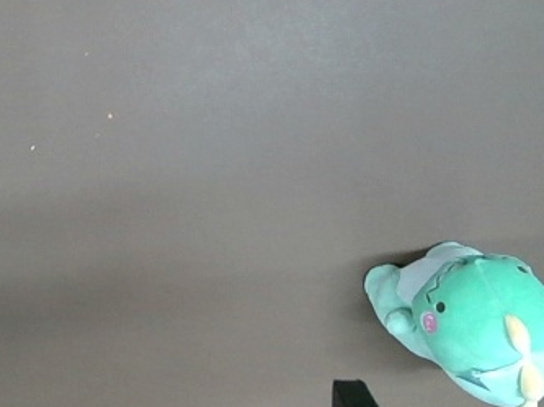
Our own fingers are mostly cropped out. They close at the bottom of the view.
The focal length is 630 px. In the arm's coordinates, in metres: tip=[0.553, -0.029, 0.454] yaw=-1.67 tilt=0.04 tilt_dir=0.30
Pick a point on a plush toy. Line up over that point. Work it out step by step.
Plush toy: pixel (469, 309)
Spot straight below the gripper: (180, 189)
Error right in the image ≈ 0.210 m
Error up in the image ≈ -0.070 m
Image right, in the arm's axes = (cos(yaw), sin(yaw)) = (cos(-1.67), sin(-1.67)) = (-0.099, -0.995)
Image up, in the arm's axes = (-sin(yaw), cos(yaw)) = (0.995, -0.099)
Move = error right × image right + error up × image up = 0.210 × (-0.099, -0.995) + (-0.070) × (0.995, -0.099) = (-0.090, -0.202) m
Target = tip + move = (0.553, -0.029) + (-0.090, -0.202) = (0.463, -0.231) m
Length of the move = √((-0.090)² + (-0.202)²) = 0.221 m
Already lined up (within 0.02 m)? 0.221 ≥ 0.02, so no
